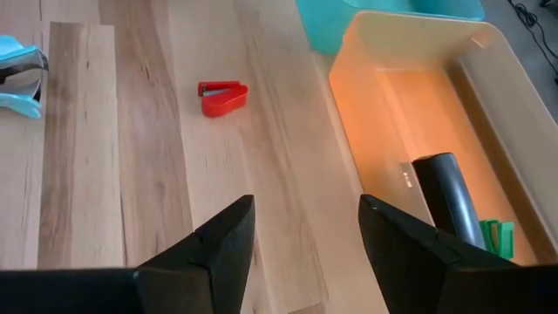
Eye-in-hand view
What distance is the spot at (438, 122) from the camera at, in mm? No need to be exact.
305 millimetres.
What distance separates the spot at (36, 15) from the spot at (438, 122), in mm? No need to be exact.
376 millimetres.
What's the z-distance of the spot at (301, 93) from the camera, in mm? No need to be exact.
266 millimetres.
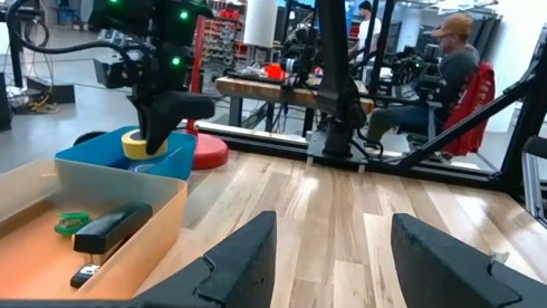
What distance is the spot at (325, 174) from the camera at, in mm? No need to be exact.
718 millimetres.
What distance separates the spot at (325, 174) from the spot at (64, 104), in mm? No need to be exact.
4306 millimetres.
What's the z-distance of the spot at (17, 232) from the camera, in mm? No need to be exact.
430 millimetres.
